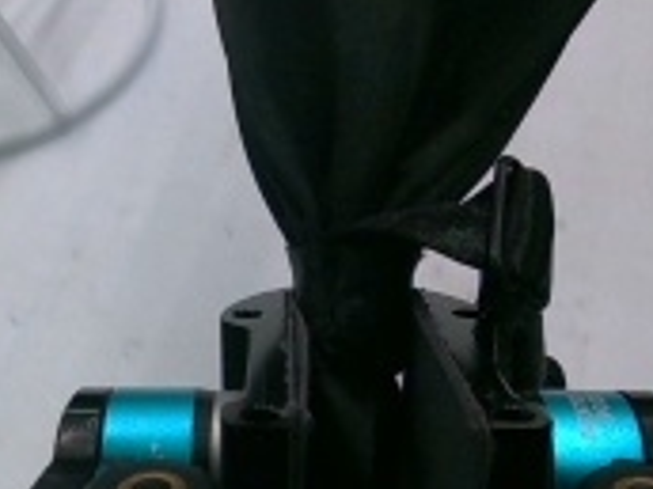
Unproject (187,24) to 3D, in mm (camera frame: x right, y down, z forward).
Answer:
(-53, -82, 314)

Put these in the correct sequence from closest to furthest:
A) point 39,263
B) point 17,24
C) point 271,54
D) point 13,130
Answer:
point 271,54 → point 39,263 → point 13,130 → point 17,24

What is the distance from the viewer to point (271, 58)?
0.087 m

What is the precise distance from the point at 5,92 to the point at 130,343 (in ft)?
0.397

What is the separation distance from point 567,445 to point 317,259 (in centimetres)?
3.1

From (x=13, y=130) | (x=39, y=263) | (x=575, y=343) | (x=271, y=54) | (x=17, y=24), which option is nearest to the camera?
(x=271, y=54)

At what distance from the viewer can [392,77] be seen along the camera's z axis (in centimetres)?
8.8

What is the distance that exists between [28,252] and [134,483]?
20.6cm

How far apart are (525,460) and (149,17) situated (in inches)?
10.86

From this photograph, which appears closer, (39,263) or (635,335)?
(635,335)

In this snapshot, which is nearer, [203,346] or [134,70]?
[203,346]

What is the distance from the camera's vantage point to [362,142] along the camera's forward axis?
3.42 inches

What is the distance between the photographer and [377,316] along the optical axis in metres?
0.089

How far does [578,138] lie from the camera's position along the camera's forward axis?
10.67 inches

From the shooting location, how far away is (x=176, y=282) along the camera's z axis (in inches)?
9.76

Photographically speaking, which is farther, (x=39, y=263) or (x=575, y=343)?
(x=39, y=263)

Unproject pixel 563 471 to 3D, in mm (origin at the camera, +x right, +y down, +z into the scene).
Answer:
(21, 20, 73)

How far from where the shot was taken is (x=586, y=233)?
0.821 ft

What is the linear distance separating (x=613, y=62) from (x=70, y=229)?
7.42 inches

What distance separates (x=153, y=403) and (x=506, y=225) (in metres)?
0.039

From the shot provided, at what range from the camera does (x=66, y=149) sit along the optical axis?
0.281 metres

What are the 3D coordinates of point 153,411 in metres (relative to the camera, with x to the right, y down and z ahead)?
(-0.017, 0.017, 0.079)

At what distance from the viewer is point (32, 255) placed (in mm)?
256
